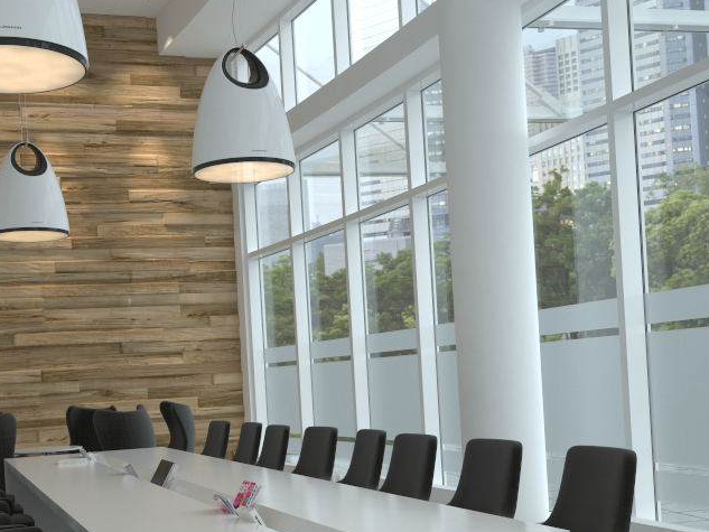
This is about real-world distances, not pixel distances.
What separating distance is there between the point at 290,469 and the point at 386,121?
15.2ft

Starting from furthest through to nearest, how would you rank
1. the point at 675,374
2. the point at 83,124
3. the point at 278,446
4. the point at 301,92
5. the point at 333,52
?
the point at 83,124 > the point at 301,92 > the point at 333,52 > the point at 278,446 > the point at 675,374

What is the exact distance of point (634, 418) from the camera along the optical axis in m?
7.27

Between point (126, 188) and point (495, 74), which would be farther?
point (126, 188)

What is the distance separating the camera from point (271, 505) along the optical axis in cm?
452

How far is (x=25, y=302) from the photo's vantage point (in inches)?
535

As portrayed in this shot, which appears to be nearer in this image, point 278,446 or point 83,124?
point 278,446

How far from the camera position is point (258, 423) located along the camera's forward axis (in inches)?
326

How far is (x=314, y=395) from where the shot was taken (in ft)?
42.6

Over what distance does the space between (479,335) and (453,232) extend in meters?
0.87

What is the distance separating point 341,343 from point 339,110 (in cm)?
283

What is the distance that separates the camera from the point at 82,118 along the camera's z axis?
560 inches

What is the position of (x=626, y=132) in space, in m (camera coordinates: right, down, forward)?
(1.95, -0.95, 7.52)

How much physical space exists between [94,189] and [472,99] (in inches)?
303

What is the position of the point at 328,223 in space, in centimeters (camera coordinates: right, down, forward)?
(-32, -51, 1220)

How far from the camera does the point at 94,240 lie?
14.0m

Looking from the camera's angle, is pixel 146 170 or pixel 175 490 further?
pixel 146 170

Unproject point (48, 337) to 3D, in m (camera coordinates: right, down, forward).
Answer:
(-4.28, 0.98, 13.62)

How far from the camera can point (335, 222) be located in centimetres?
1204

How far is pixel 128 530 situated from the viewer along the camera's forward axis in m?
3.93

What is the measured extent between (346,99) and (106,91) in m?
4.94

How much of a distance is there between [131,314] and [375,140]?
481cm

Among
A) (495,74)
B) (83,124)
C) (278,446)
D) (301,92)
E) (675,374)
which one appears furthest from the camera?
(83,124)
